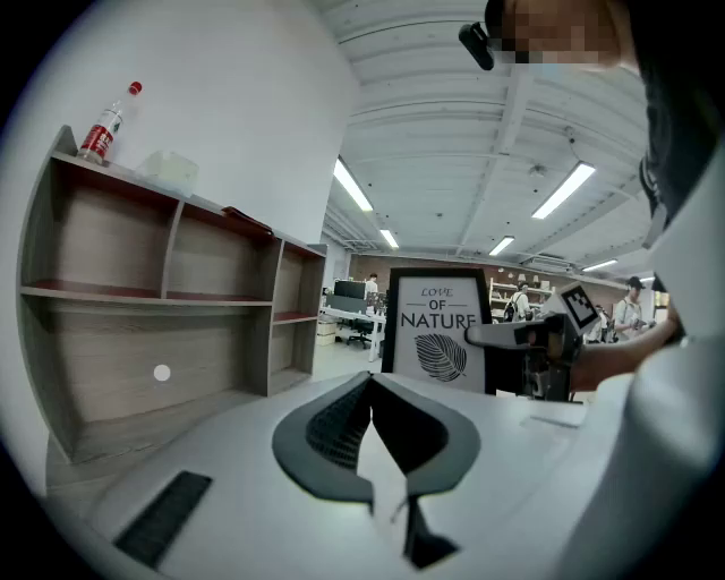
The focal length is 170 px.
Compute the norm of the vector from the surface at (389, 209) to the surface at (282, 159). Measure in m. Just the number.
=> 2.87
Compute the norm of the vector from the surface at (468, 241) to the surface at (342, 161). Measure in m. Just the number.
=> 3.58
Compute the norm of the vector from the surface at (270, 333) to the surface at (412, 232). Measure in m. Just the number.
=> 4.03
From the camera, how far is the surface at (412, 232) (m)? Just the number.
=> 3.94
Depth difference? the surface at (289, 358) vs. the surface at (282, 159). Measure in m. Just the number.
=> 0.20
